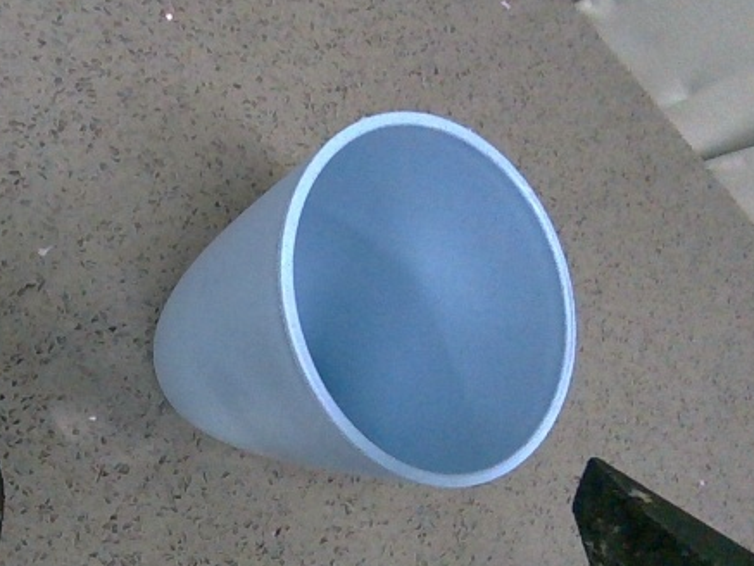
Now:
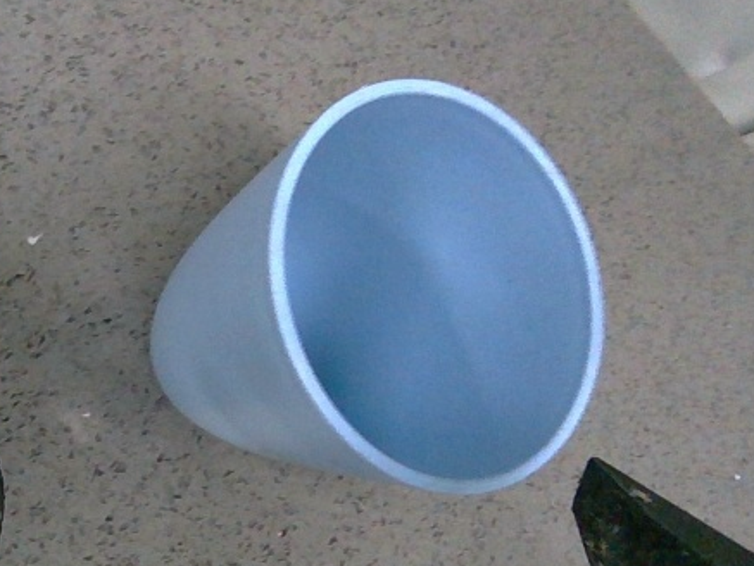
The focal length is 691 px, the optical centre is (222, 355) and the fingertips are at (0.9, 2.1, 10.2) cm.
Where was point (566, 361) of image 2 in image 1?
[543, 370]
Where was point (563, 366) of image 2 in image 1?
[540, 374]
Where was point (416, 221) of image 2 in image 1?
[408, 240]
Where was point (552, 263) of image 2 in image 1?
[531, 279]
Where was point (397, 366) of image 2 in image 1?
[391, 372]
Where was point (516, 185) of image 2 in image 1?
[498, 207]
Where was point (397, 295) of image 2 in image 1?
[390, 308]
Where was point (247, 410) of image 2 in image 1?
[252, 410]
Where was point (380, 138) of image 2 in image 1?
[376, 165]
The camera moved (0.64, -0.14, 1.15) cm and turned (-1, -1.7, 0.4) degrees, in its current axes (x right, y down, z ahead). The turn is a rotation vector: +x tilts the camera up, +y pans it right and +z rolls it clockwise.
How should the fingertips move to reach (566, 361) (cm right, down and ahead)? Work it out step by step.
Same point in image 1: (543, 370)
Lens distortion: small
Corrected for the turn = (543, 370) rotated by (1, 1.7, -0.4) degrees = (568, 356)
Parallax in y = 356 − 361 = -5 px, too small to triangulate
Depth ≈ 14.1 cm
Right of the camera = (x − centre x) × depth ÷ focal length = (566 − 222) × 14.1 ÷ 691 = 7.0 cm
Down from the camera = (y − centre y) × depth ÷ focal length = (361 − 355) × 14.1 ÷ 691 = 0.1 cm
Offset = (right, down, depth) − fingertips = (7.0, 0.1, 14.1) − (0.9, 2.1, 10.2) = (6.1, -2.0, 3.9) cm
Between the fingers? no
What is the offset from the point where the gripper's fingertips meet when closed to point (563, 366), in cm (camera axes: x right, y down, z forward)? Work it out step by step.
Same point in image 1: (540, 374)
Lens distortion: small
Corrected for the turn = (540, 374) rotated by (1, 1.7, -0.4) degrees = (565, 360)
Parallax in y = 360 − 366 = -6 px, too small to triangulate
Depth ≈ 14.1 cm
Right of the camera = (x − centre x) × depth ÷ focal length = (563 − 222) × 14.1 ÷ 691 = 7.0 cm
Down from the camera = (y − centre y) × depth ÷ focal length = (366 − 355) × 14.1 ÷ 691 = 0.2 cm
Offset = (right, down, depth) − fingertips = (7.0, 0.2, 14.1) − (0.9, 2.1, 10.2) = (6.1, -1.9, 3.9) cm
Between the fingers? no
